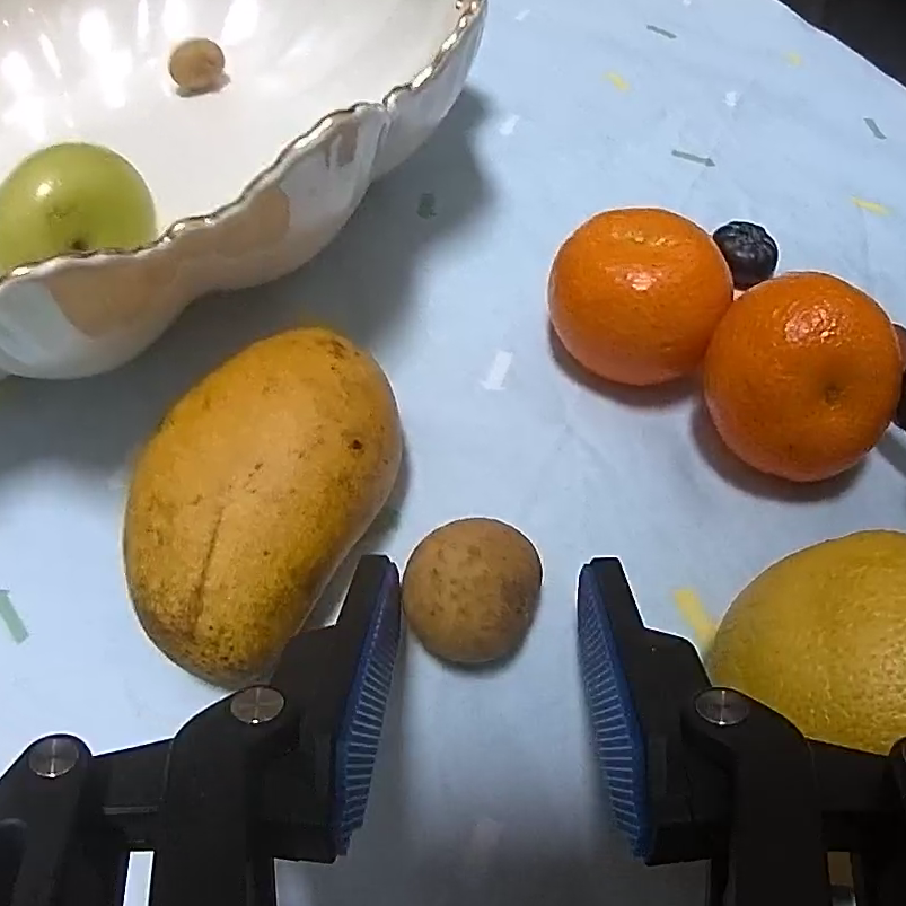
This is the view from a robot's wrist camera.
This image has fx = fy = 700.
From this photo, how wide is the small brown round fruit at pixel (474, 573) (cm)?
2.4cm

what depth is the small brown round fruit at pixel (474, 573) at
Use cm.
11.9cm

